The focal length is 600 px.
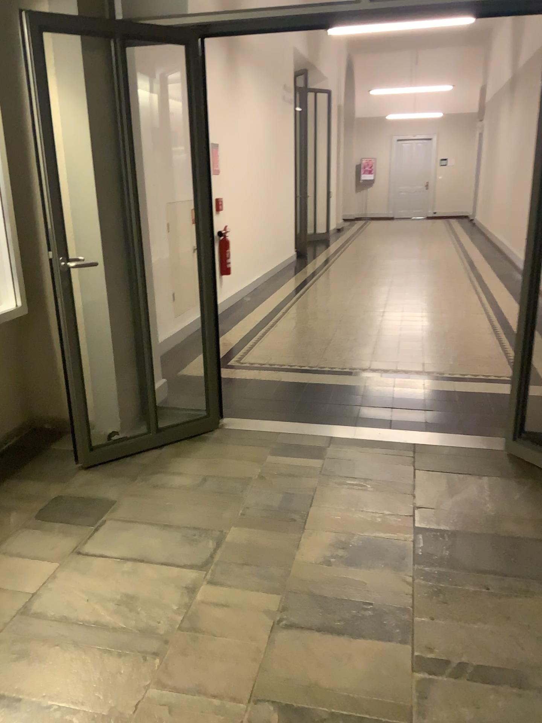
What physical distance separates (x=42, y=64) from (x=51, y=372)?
1682 mm

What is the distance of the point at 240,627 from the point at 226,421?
5.54 ft

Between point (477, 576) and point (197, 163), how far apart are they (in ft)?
7.52

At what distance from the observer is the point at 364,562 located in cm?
231

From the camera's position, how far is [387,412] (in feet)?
12.1

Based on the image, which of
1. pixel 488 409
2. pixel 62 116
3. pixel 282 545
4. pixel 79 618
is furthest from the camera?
pixel 488 409

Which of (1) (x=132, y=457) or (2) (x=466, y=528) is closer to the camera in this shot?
(2) (x=466, y=528)

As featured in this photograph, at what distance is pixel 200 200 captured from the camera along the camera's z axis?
3.15m

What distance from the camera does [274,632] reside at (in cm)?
196

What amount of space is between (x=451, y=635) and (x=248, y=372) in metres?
2.70

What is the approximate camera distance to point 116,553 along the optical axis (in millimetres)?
2373

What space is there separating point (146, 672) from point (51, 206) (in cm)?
190

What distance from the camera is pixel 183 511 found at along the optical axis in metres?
2.67

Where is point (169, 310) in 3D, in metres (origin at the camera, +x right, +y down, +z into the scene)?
(-0.74, -0.31, 4.43)

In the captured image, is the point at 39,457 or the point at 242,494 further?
the point at 39,457

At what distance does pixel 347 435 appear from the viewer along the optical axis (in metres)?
3.39

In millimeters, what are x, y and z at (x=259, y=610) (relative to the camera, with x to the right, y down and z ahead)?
(-35, 879, 2064)

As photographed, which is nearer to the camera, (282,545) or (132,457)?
(282,545)

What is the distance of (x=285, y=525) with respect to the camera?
255cm

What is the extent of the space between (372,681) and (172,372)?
212cm

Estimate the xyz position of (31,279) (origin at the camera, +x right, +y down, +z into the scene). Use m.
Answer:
(-1.32, -0.41, 3.33)

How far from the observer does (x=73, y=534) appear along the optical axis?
8.24 feet

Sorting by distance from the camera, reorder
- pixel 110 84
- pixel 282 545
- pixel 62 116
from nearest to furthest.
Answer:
1. pixel 282 545
2. pixel 62 116
3. pixel 110 84
